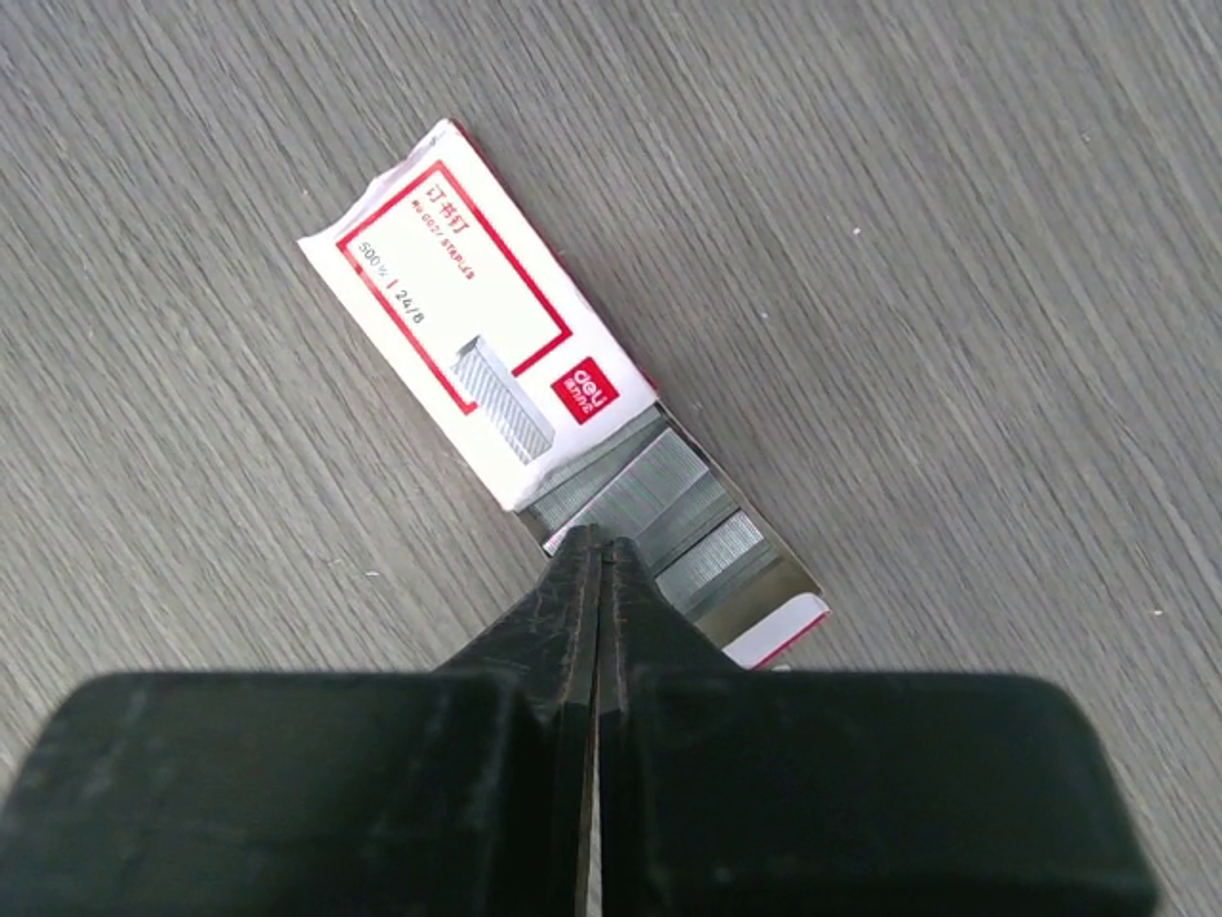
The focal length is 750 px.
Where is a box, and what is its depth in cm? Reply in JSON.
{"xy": [434, 258], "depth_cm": 14.5}
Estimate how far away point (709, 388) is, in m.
0.16
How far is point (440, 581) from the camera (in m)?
0.16
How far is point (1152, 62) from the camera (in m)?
0.15
